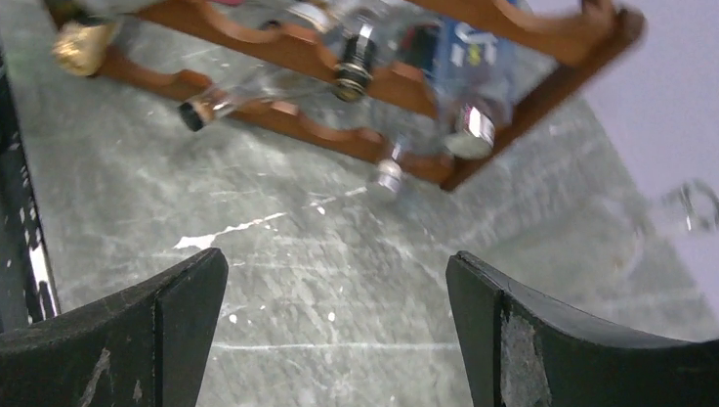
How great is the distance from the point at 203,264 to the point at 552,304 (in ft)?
0.31

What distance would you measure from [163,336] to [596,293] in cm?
54.5

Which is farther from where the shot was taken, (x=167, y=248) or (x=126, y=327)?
(x=167, y=248)

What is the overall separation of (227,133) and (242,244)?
0.13 meters

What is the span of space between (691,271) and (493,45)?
476 millimetres

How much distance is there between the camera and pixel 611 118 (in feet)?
2.03

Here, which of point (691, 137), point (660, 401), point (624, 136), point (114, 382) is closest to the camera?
point (660, 401)

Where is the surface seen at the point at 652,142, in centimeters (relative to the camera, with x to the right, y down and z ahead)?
(39.7, -8.3, 57.8)

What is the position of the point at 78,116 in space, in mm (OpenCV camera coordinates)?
(-286, -88, 423)

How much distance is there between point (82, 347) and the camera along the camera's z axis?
0.07m

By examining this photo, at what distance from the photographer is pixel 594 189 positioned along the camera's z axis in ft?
1.90

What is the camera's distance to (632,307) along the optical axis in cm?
52.8

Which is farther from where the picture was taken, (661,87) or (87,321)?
(661,87)

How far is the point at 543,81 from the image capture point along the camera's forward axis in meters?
0.34

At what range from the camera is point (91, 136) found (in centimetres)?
41.9

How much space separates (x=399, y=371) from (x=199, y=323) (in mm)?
337

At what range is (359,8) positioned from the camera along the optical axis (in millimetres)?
359

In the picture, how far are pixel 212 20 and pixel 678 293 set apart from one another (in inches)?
25.10

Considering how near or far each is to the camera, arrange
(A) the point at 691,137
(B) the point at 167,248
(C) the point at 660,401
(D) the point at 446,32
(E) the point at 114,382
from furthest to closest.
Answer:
(A) the point at 691,137, (B) the point at 167,248, (D) the point at 446,32, (E) the point at 114,382, (C) the point at 660,401

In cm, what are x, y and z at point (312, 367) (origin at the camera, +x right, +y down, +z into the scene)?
(-4.5, 15.6, 40.1)

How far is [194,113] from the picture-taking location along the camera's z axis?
40.0 cm

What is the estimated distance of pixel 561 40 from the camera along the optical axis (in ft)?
0.96
